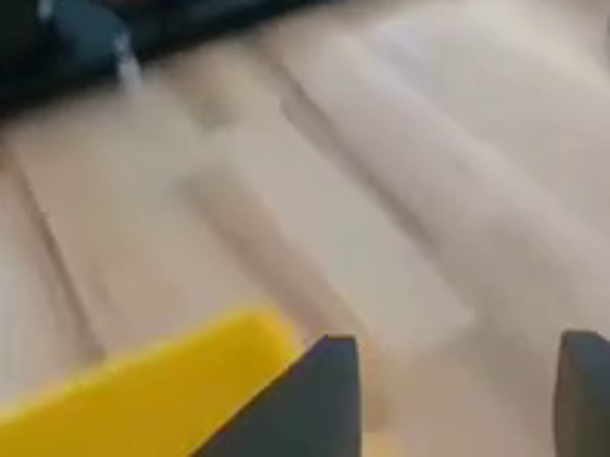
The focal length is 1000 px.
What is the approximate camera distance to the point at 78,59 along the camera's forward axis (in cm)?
57.8

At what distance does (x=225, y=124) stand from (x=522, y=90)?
15.9 cm

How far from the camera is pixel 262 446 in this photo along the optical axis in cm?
7.6

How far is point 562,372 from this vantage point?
10.0 cm

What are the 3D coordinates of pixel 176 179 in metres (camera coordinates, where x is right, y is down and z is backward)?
(-0.063, -0.025, -0.501)

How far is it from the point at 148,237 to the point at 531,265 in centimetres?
17.5

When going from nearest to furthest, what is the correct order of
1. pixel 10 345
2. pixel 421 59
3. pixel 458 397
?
pixel 458 397 < pixel 10 345 < pixel 421 59

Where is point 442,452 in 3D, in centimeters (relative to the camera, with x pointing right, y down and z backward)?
(4.7, 7.5, -33.5)

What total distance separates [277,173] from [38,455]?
22.9 cm

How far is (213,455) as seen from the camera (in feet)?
0.247

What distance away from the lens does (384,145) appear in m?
0.493

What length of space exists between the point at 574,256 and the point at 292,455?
1.137ft

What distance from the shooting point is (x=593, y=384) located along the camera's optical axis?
0.296 ft

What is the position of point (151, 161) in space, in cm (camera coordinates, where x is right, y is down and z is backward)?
(-7.8, -3.5, -51.9)

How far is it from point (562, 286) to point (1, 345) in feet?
0.754

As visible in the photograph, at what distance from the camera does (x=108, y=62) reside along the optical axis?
1.904ft

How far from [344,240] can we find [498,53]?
17.9 centimetres

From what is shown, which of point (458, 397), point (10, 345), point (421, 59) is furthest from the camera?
point (421, 59)

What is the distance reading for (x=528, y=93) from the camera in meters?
0.512

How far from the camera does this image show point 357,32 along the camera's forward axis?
23.66 inches

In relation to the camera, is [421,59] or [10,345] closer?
[10,345]
